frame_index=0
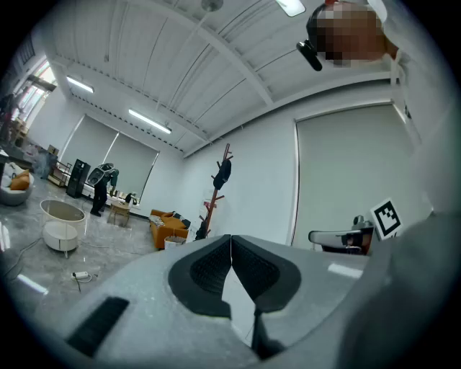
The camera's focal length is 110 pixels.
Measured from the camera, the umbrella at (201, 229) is eighty-three centimetres away.
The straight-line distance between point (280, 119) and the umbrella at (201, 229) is one hundred eighty-eight centimetres.
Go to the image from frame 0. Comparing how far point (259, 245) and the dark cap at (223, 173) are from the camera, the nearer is point (259, 245).
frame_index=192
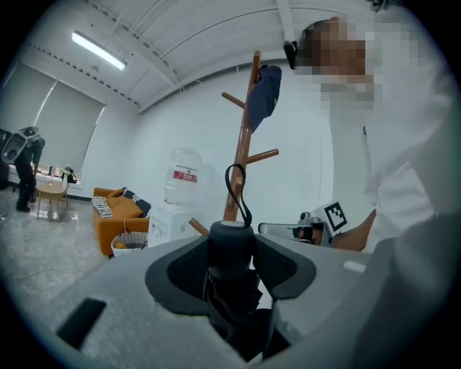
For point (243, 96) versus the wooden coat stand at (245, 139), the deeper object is point (243, 96).
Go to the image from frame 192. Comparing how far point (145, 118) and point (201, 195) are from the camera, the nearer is point (201, 195).
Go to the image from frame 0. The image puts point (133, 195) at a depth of two hundred forty-three centimetres.
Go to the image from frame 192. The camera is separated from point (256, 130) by eighty-nine centimetres.
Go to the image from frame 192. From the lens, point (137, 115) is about two hundred thirty-six centimetres away.
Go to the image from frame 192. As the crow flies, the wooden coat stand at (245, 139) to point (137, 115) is four hundred centimetres.
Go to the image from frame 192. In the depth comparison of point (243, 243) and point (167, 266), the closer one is point (167, 266).
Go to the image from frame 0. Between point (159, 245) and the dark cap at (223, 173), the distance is one hundred seventy-two centimetres.
